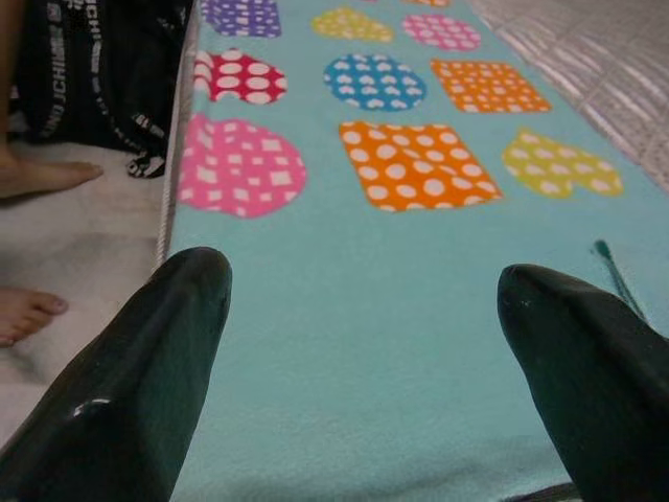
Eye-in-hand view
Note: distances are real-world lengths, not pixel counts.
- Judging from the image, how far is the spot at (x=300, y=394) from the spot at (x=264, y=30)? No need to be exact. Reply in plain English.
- The Euclidean distance from the spot at (x=300, y=394) to the spot at (x=264, y=30) measures 0.53 m.
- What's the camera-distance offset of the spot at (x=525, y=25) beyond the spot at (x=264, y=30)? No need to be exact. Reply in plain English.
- Seen from the camera, the spot at (x=525, y=25) lies further off than the spot at (x=264, y=30) by about 0.18 m.
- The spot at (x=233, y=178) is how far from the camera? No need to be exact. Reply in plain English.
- The camera sees the spot at (x=233, y=178) at a depth of 0.37 m.
